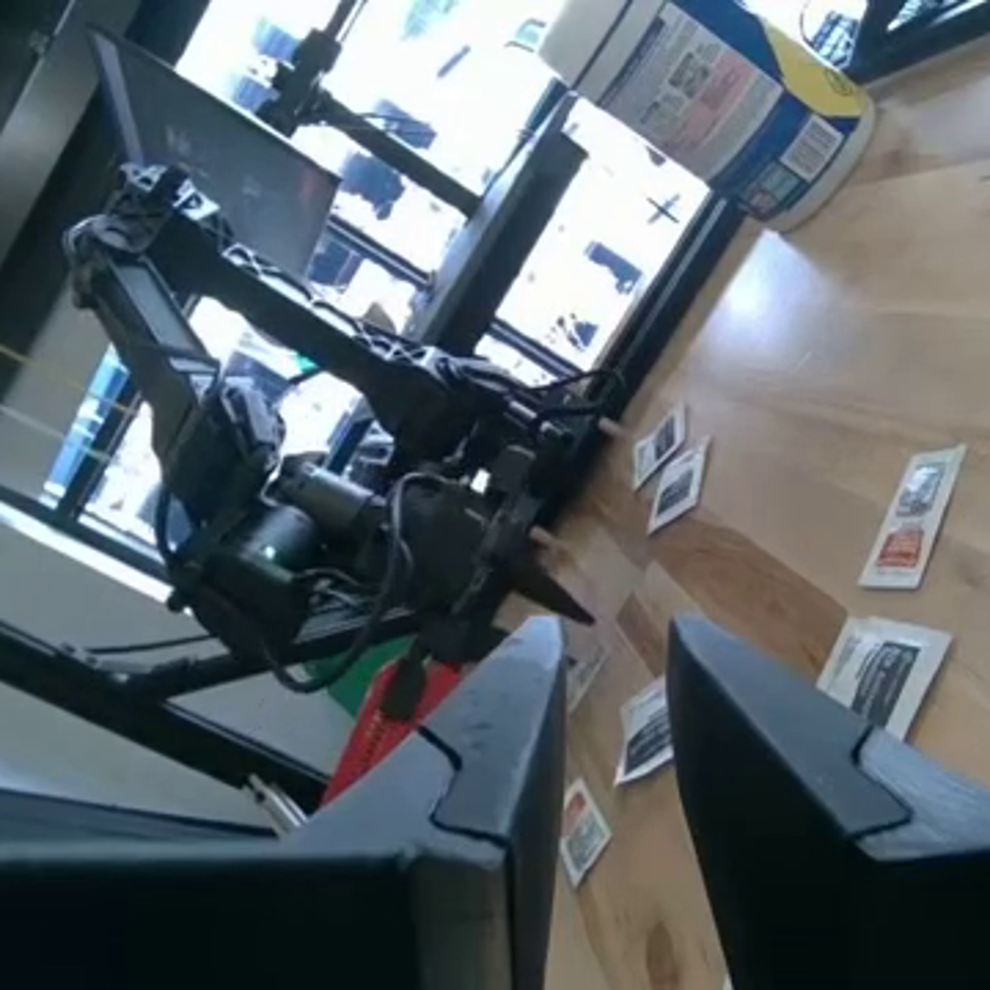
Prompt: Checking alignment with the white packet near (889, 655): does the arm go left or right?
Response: It's right for the white packet near (889, 655).

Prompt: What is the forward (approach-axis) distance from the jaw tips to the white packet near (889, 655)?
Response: About 18.3 centimeters, forward only.

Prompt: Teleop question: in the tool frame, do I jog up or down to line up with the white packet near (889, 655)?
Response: Go down.

